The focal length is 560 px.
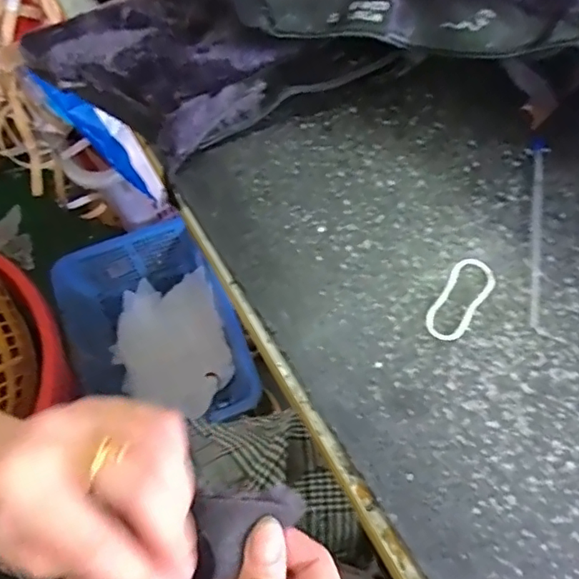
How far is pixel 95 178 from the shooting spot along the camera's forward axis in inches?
36.55

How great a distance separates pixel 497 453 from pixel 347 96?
226 millimetres

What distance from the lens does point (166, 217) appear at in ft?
3.750

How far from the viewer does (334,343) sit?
0.294 m

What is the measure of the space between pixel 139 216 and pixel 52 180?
0.892 ft

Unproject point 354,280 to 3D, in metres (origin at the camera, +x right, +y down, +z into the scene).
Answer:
(0.035, -0.005, 0.306)

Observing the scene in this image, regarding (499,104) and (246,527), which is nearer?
(246,527)

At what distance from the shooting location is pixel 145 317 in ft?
3.825

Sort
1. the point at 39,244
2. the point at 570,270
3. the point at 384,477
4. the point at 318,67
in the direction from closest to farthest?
the point at 384,477 → the point at 570,270 → the point at 318,67 → the point at 39,244

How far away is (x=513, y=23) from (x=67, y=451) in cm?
29.0

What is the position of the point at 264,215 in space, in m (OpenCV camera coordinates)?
(-0.015, -0.043, 0.324)

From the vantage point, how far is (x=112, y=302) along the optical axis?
1220 millimetres

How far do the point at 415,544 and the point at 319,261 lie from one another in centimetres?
15.0

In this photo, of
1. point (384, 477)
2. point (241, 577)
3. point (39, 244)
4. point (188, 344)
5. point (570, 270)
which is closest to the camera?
point (241, 577)

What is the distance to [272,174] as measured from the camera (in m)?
0.335

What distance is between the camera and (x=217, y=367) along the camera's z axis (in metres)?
1.077

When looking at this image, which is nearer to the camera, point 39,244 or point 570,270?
point 570,270

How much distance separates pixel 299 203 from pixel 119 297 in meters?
0.971

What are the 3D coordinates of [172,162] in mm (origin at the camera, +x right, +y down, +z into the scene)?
(-70, -76, 333)

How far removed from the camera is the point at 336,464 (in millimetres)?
292

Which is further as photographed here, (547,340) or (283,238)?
(283,238)

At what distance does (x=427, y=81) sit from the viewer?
357 millimetres

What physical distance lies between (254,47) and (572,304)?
23.6 cm
